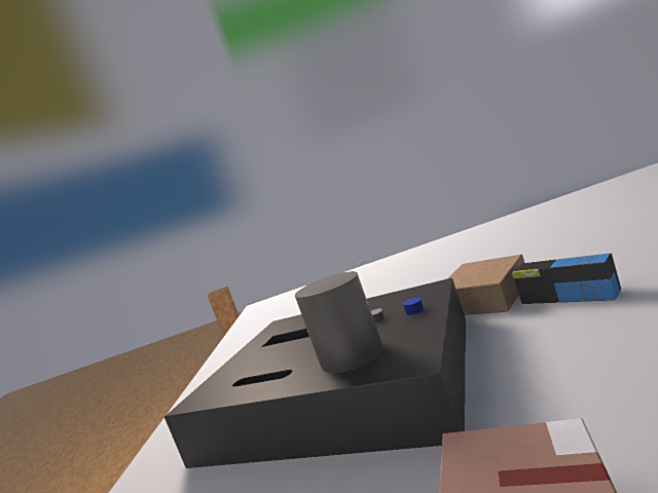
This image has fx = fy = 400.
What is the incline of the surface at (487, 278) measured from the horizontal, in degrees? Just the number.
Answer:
0
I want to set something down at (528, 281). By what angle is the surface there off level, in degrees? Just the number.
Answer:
90
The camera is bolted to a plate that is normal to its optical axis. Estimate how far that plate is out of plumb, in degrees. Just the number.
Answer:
6
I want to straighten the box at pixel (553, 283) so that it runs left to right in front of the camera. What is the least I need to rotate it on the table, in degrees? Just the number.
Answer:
45
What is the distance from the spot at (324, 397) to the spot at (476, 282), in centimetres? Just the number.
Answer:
20.7
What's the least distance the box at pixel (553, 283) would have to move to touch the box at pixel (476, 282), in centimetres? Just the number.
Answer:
0.8
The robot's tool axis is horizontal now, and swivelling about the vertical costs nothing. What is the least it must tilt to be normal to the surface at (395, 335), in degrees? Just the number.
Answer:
90
